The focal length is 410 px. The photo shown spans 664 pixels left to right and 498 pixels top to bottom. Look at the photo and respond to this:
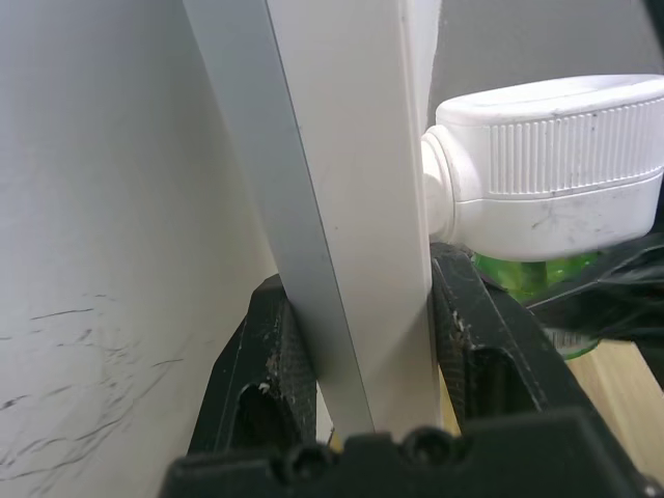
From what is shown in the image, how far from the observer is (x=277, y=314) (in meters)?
0.073

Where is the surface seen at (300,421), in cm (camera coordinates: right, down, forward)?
(-0.6, 2.9, 6.9)

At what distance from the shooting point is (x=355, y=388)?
87mm

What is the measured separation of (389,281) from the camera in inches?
2.79

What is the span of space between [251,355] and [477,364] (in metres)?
0.035

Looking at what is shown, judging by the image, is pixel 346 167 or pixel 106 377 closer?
pixel 346 167

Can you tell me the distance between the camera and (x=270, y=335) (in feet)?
0.224

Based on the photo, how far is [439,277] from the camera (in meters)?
0.075

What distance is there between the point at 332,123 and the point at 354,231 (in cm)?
1.7

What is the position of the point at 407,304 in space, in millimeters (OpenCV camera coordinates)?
(13, 10, 74)

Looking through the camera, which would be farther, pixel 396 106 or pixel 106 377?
pixel 106 377

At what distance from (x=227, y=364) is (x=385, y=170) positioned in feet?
0.131

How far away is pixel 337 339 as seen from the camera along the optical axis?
0.257 ft

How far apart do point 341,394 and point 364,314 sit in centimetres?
2.5

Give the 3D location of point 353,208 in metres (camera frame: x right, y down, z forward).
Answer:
(0.003, -0.006, 0.065)

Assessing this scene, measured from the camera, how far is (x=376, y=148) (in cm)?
6.2

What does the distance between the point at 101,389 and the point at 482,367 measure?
0.084 m

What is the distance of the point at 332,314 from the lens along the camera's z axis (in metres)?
0.075

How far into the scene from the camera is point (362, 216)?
0.066m

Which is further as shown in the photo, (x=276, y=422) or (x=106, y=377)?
(x=106, y=377)

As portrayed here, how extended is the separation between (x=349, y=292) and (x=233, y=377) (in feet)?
0.077
